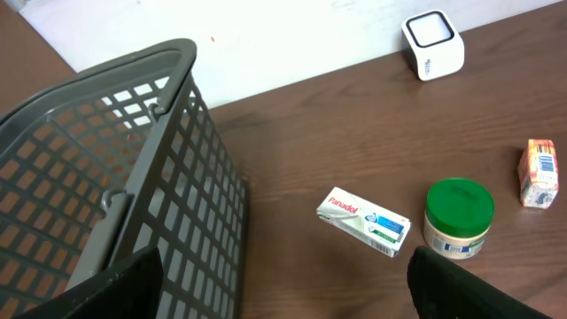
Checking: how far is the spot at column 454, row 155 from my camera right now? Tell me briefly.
Maybe 44.8 centimetres.

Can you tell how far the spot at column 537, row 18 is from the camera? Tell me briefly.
It's 59.8 centimetres away.

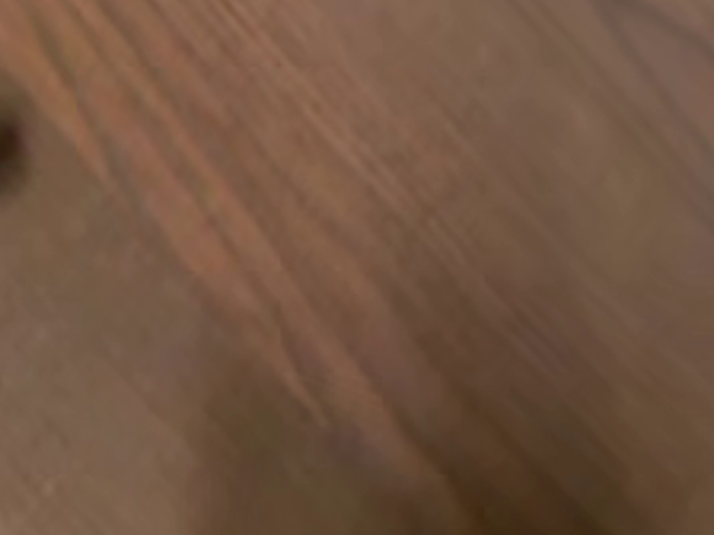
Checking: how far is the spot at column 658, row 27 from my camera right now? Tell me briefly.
Maybe 47.1 centimetres.

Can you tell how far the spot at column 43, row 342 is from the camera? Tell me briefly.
It's 30.9 centimetres away.

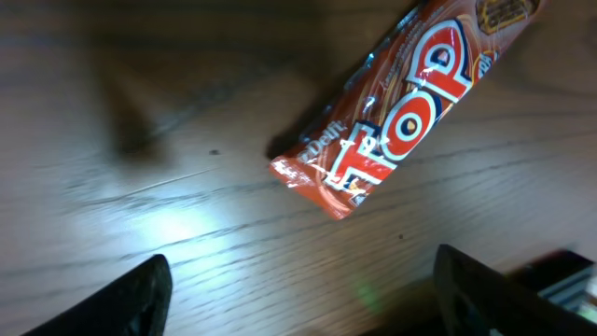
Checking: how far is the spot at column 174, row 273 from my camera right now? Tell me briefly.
Maybe 14.9 centimetres.

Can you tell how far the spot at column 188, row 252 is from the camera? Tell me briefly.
It's 14.8 centimetres away.

